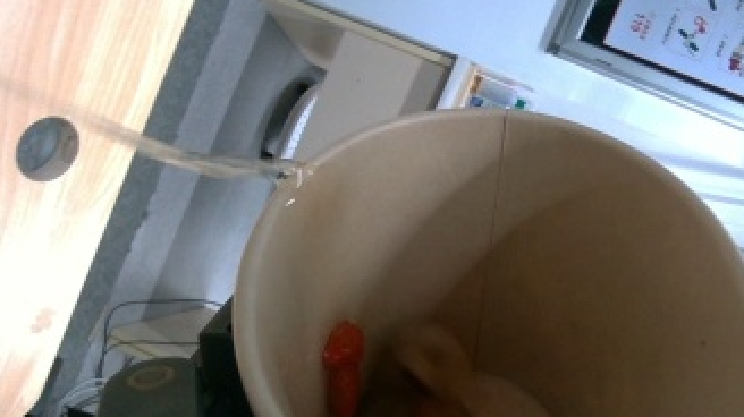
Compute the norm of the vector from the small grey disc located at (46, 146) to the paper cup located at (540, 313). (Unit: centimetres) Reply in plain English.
Between the small grey disc located at (46, 146) and the paper cup located at (540, 313), the distance is 39.0 cm.

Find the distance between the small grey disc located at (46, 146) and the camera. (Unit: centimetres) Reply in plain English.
The depth of the small grey disc located at (46, 146) is 35.4 cm.

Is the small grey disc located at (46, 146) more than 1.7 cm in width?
yes

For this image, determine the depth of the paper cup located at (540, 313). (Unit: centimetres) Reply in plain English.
Looking through the camera, the paper cup located at (540, 313) is about 13.1 cm away.

